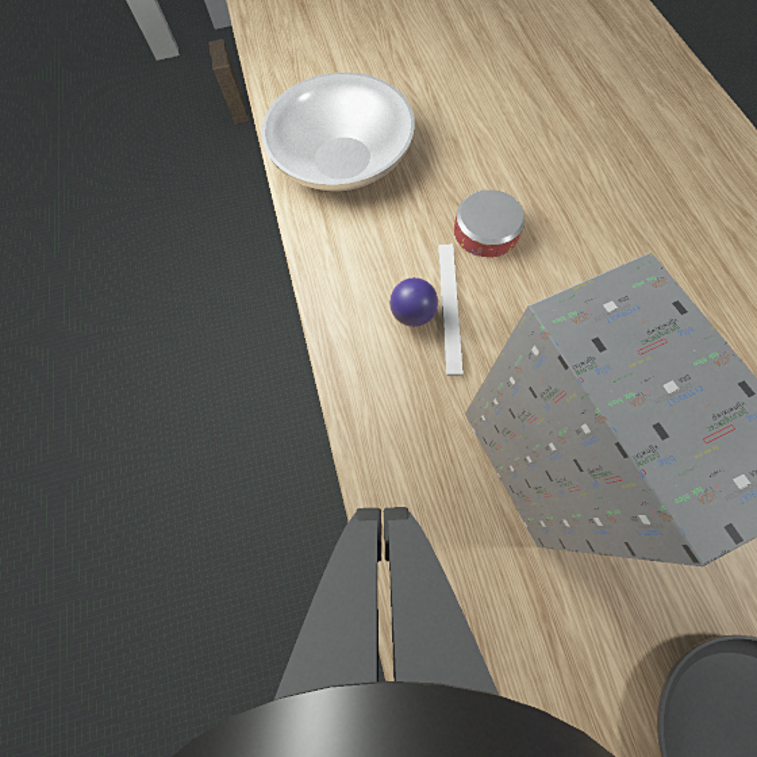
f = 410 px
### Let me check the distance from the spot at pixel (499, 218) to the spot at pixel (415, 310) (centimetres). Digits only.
17

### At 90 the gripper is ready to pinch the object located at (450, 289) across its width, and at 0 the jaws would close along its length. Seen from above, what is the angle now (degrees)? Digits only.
89

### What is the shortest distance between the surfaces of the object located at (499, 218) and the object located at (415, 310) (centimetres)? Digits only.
8

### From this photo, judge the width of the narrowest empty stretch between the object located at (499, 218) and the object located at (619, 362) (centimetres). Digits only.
17

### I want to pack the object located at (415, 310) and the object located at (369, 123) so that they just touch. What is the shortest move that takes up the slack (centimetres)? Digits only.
14

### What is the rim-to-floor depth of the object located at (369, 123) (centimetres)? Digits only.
5

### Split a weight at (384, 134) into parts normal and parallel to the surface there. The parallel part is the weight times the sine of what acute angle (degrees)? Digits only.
33

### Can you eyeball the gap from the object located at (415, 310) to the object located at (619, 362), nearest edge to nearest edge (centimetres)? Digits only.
11

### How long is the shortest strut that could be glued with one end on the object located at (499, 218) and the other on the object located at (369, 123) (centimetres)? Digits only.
10

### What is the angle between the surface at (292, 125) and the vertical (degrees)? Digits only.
50

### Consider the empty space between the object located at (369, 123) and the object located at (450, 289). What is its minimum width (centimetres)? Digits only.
11

